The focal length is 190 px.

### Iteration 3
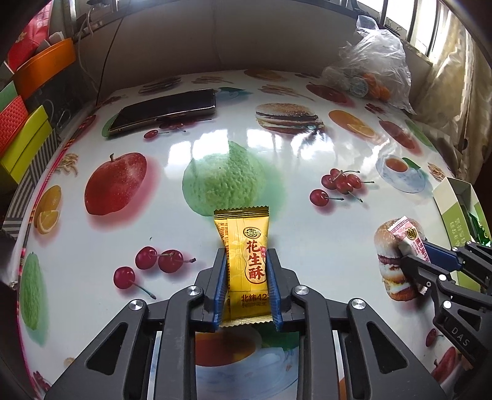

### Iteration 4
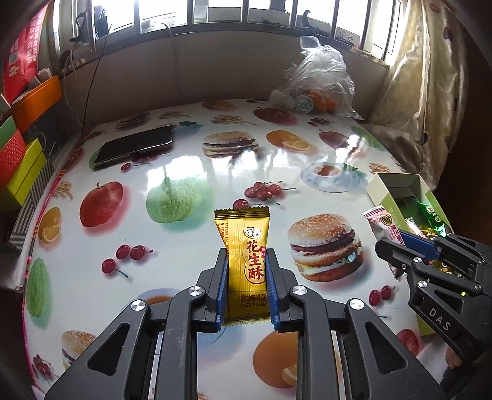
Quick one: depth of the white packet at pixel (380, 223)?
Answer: 13.7 cm
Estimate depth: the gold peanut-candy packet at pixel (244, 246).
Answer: 11.4 cm
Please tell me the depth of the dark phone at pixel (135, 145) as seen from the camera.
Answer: 28.6 cm
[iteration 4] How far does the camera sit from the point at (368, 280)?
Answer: 16.8 cm
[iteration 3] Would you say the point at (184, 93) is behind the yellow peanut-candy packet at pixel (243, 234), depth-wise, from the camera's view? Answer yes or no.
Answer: yes
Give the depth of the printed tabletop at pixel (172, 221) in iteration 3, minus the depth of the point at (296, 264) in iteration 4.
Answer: -4.1 cm
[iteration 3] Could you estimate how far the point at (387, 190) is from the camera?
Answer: 16.6 cm
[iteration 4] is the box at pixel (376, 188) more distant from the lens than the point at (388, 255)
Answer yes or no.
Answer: yes
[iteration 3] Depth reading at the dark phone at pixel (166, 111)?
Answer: 21.8 cm
